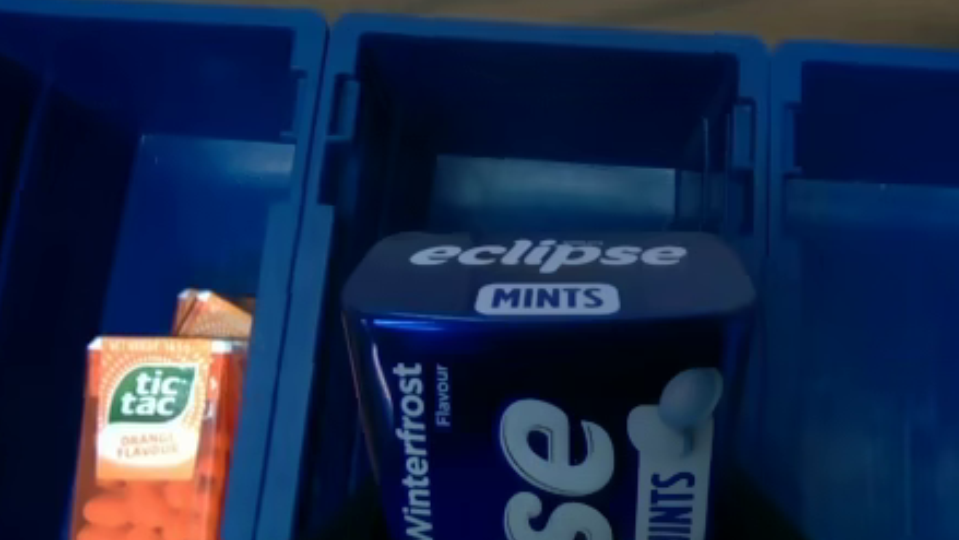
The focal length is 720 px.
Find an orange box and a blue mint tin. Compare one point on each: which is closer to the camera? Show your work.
Orange box: pixel (149, 462), depth ≈ 17.6 cm
Blue mint tin: pixel (549, 394), depth ≈ 6.3 cm
Compare the depths: 6.3 < 17.6
Answer: blue mint tin
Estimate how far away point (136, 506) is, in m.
0.176
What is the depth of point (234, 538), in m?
0.143
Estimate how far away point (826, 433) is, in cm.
22.1
